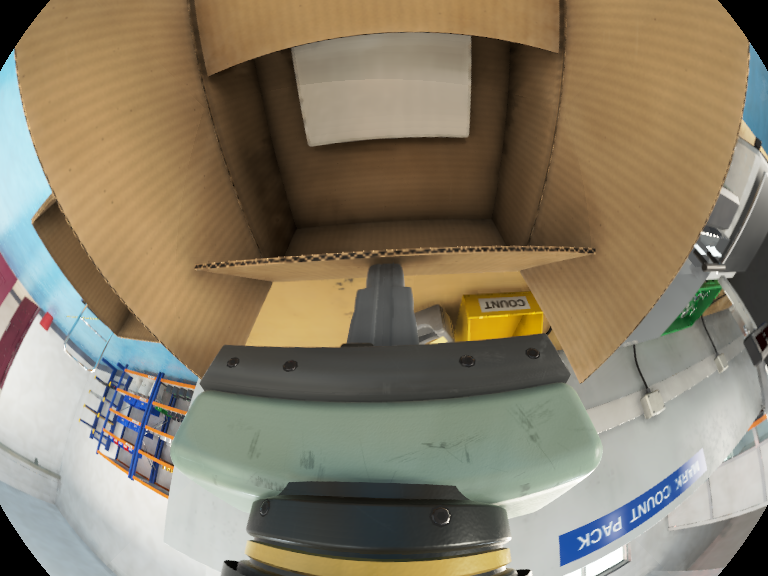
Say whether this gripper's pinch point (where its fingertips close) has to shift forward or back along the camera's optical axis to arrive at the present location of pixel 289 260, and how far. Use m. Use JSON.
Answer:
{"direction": "back", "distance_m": 0.028}

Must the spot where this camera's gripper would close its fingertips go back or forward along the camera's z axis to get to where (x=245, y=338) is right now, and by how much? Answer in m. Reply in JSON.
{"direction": "forward", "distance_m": 0.050}

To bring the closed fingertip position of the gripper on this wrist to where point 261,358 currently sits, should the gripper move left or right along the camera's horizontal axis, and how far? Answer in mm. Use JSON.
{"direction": "left", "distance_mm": 39}

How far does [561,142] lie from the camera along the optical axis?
0.146 metres

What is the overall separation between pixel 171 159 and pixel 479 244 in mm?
299

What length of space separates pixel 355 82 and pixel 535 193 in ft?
0.619

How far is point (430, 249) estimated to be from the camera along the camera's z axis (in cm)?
13.2

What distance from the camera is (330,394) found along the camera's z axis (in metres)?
0.063

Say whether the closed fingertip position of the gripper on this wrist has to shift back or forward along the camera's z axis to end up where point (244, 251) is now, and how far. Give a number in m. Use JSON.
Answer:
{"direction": "forward", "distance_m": 0.049}

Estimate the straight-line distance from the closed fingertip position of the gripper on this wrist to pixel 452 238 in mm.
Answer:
164

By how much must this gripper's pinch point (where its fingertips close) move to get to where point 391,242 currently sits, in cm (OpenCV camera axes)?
(0.7, -4.6, 13.6)

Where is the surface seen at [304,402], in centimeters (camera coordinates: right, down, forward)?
(-2.0, 2.9, 6.1)

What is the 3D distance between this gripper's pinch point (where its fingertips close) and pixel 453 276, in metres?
0.266

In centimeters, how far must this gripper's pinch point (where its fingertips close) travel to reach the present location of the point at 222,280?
13.0

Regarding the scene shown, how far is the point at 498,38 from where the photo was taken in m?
0.107

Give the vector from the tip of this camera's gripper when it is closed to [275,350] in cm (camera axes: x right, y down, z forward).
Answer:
(-3.6, 2.6, -8.6)

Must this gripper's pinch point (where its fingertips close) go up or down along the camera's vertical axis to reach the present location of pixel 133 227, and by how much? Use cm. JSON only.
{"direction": "up", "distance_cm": 2.7}

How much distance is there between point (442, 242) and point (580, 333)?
0.178 meters

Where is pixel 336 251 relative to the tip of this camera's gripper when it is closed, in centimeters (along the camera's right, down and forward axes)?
(-5.5, -3.5, 13.1)

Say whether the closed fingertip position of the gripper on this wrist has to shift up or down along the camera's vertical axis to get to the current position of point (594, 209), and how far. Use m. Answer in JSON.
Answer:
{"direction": "up", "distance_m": 0.046}
